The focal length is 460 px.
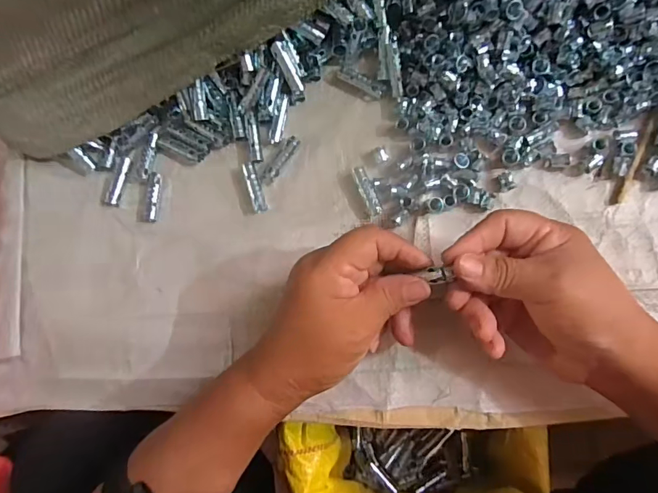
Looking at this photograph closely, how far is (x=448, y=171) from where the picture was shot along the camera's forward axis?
0.333m

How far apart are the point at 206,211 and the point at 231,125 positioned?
71 mm

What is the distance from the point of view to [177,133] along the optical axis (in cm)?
36.8

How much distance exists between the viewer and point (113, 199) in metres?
0.372

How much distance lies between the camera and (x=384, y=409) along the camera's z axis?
13.00 inches

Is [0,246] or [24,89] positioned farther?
[0,246]

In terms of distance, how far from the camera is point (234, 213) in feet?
1.192

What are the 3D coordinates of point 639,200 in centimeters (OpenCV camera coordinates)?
(21.8, -3.2, 31.3)

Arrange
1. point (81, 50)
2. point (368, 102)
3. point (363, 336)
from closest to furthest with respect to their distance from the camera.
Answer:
point (363, 336) → point (81, 50) → point (368, 102)

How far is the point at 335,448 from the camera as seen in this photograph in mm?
436

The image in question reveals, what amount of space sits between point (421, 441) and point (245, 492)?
205mm

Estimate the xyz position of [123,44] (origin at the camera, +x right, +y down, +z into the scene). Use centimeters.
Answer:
(-13.6, -13.4, 30.5)

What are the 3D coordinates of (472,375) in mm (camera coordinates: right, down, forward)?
(102, 91, 326)

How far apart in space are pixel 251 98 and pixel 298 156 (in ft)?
0.187

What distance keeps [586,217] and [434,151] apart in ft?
0.382

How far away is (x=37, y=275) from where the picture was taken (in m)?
0.380

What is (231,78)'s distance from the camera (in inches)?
13.99

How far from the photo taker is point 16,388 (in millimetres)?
388

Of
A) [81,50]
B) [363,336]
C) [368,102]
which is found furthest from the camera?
[368,102]

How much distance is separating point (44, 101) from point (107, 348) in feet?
0.617

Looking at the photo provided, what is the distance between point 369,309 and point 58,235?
271 mm

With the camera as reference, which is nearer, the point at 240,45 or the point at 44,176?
the point at 240,45
